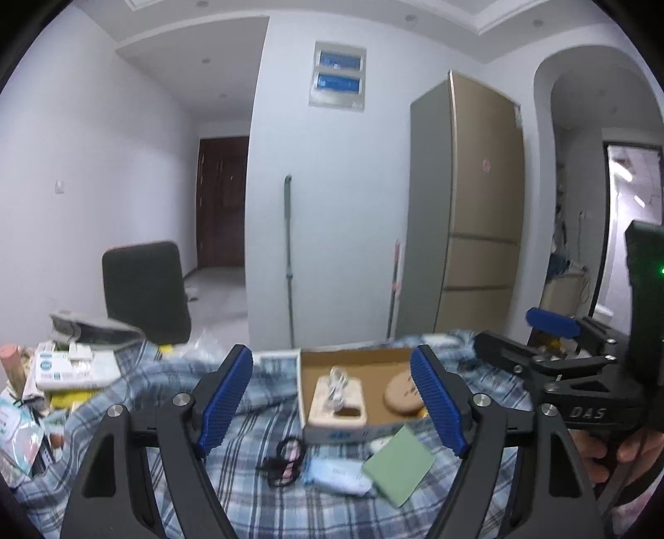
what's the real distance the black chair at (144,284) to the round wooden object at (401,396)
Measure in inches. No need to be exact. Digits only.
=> 38
